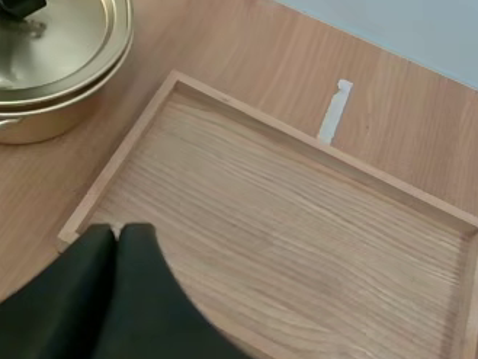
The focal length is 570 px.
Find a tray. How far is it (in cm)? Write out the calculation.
Location: (297, 223)
Edges: (100, 175), (474, 358)
Apparent size = √((474 − 100)² + (358 − 175)²) = 416 px
Real size ≈ 25.9 cm
Distance = focal length × real size / apparent size = 570 × 25.9 / 416 = 35.5 cm
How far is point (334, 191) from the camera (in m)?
0.412
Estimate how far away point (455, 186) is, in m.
0.439
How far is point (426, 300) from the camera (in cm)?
37.2
